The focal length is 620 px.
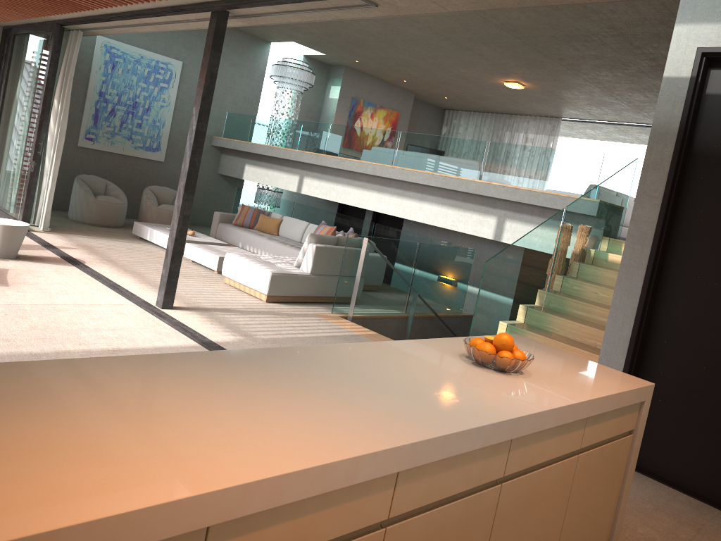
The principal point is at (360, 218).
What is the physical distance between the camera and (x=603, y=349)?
15.0 ft

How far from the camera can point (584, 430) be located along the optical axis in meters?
2.62

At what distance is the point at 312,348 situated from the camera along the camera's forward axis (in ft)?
8.07

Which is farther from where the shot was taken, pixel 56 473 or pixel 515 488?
pixel 515 488

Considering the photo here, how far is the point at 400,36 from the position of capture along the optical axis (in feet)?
36.2

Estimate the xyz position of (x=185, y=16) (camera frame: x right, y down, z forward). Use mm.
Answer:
(-1860, -2144, 6616)

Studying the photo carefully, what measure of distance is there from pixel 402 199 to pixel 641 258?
559 centimetres

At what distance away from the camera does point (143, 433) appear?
1453 millimetres

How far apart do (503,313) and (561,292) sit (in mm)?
1092

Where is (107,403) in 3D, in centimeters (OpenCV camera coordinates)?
(-64, 47, 158)

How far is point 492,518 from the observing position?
2.18m

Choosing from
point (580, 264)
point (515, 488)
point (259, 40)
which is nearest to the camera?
point (515, 488)

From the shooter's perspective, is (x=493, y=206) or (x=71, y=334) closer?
(x=71, y=334)

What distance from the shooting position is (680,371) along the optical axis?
431 cm

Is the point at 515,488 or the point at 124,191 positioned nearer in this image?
the point at 515,488

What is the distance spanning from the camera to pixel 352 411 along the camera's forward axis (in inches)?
73.5

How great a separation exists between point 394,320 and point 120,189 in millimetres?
5981

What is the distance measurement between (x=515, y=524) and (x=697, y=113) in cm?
334

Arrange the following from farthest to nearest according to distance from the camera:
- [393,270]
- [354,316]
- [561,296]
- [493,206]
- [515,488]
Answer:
1. [493,206]
2. [393,270]
3. [354,316]
4. [561,296]
5. [515,488]

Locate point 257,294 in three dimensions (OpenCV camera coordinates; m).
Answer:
(-1.23, 0.90, 7.41)

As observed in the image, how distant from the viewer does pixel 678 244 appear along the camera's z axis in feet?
14.5

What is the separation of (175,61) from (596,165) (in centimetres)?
852

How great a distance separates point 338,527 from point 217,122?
12.5 metres
